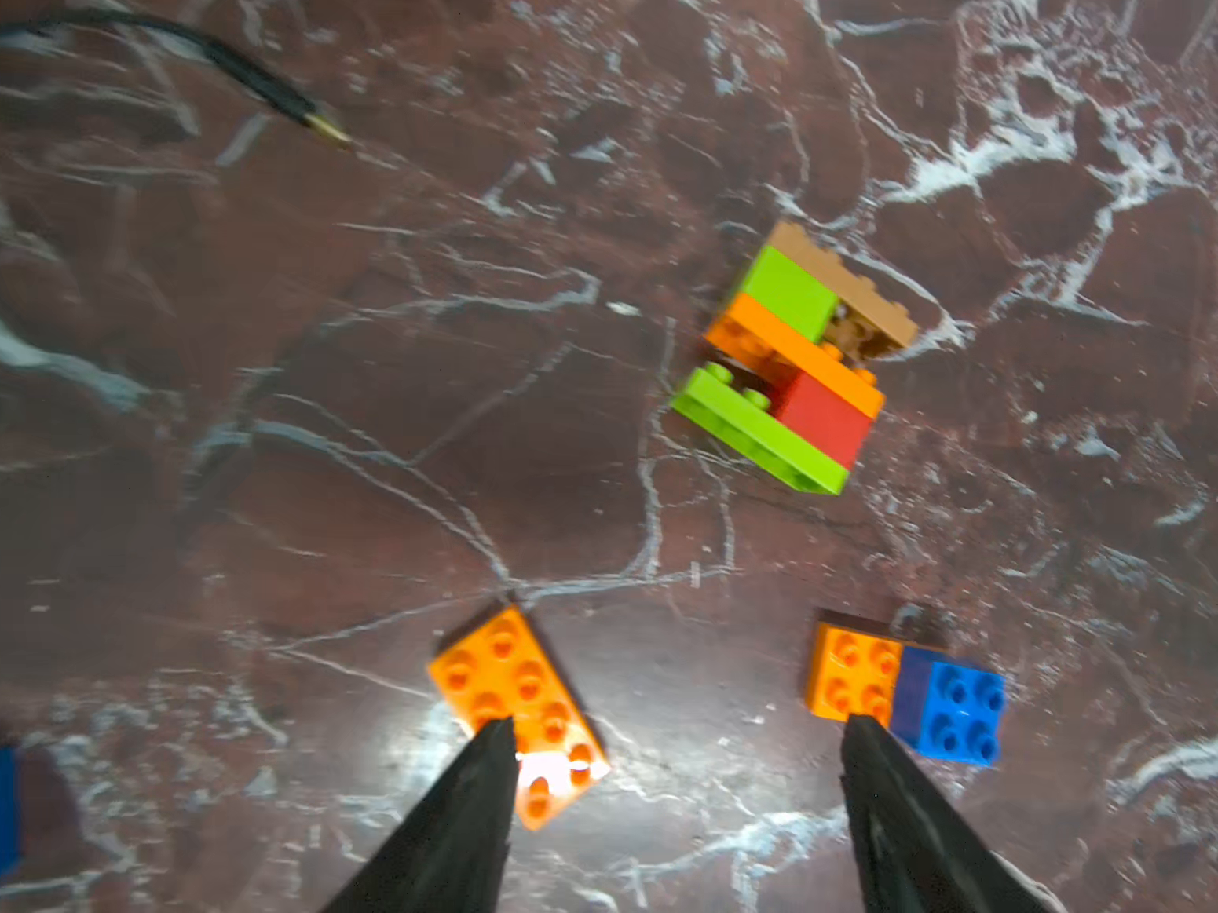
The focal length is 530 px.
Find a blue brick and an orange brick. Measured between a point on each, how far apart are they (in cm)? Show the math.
Blue brick: at (949, 699), depth ≈ 19.1 cm
Orange brick: at (493, 675), depth ≈ 17.6 cm
Difference in the image plane ≈ 16.0 cm
Depth difference = 19.1 − 17.6 = 1.5 cm
Distance = √(difference in the image plane² + depth difference²) = √(16.0² + 1.5²) = 16.1 cm
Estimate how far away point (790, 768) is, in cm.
20.9
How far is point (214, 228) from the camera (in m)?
0.172
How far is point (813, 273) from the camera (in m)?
0.186
